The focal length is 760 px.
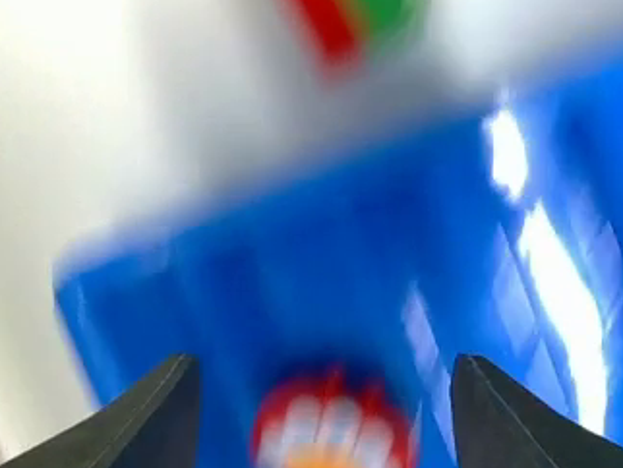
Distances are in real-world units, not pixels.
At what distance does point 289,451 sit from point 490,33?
0.18 m

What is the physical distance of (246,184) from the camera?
312 mm

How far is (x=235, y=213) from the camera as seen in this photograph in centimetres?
23.0

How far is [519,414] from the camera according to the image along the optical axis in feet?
0.36

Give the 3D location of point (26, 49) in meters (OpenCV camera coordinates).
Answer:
(-0.117, -0.075, 0.318)

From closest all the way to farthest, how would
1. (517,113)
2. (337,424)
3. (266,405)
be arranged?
(517,113) → (337,424) → (266,405)

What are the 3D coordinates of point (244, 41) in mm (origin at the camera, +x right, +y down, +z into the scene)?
(-26, -75, 304)

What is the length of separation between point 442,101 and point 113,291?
5.65 inches

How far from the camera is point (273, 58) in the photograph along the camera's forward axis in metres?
0.30

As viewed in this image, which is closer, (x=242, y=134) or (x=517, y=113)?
(x=517, y=113)

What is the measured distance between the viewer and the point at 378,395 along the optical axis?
11.87 inches

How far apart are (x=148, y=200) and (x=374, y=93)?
0.10 metres

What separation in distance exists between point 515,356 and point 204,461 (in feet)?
0.42

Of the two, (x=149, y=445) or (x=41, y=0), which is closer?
(x=149, y=445)

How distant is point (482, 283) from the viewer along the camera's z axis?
0.978 ft

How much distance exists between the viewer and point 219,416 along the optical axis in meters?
0.30

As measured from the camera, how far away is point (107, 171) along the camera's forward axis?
31.9 cm

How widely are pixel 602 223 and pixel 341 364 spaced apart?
11.7cm

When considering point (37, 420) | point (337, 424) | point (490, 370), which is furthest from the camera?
point (37, 420)

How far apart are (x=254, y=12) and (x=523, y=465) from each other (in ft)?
0.79

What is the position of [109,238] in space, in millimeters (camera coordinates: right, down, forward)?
(-85, 2, 323)

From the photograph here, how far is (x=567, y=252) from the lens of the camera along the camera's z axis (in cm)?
29.2

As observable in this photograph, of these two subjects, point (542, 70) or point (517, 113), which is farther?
point (542, 70)
